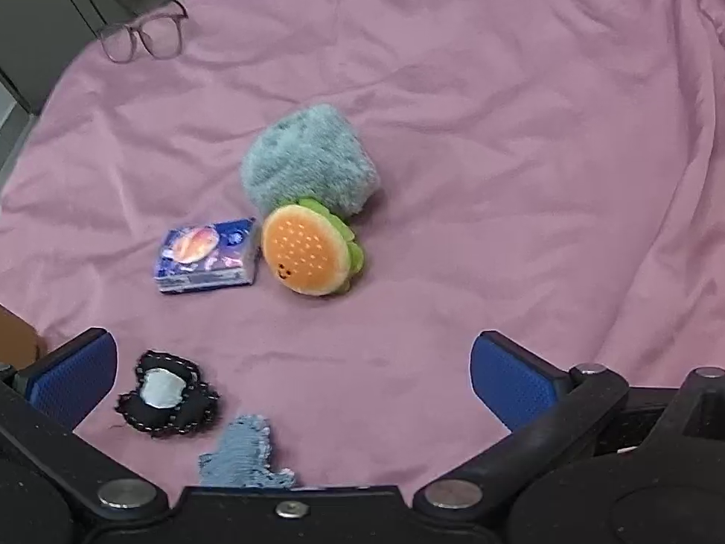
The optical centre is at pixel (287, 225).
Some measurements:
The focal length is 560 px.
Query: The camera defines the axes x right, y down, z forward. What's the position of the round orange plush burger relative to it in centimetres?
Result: 1.4, 3.2, 32.2
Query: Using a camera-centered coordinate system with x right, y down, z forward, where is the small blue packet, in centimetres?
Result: -6.3, 4.1, 37.8
